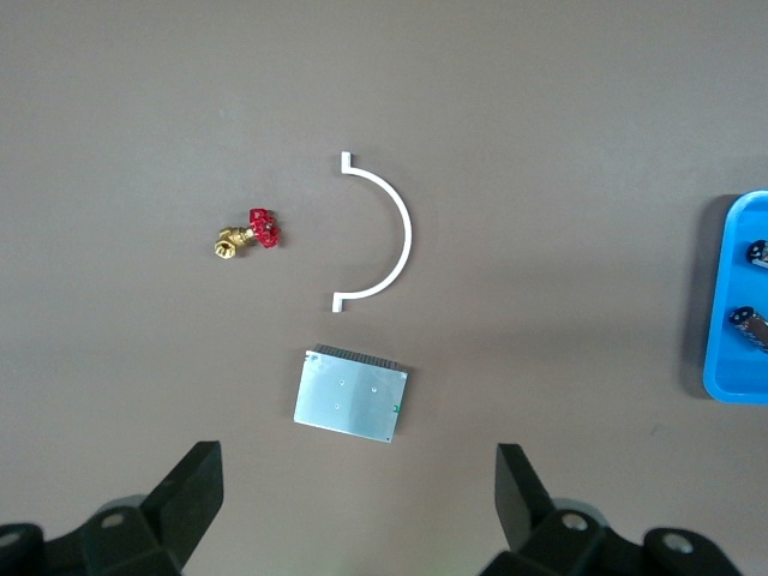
For the tool tip to get to the small red-handled valve located at (265, 233), move it 13.8 cm left, 9.9 cm up and 40.8 cm forward.
To bring the tool in line with the white curved bracket, nudge it left.
Measured in the wrist cam image, the white curved bracket's vertical distance from the end effector's aim line is 2.0 cm up.
The white curved bracket lies at roughly 58.7 cm from the camera.
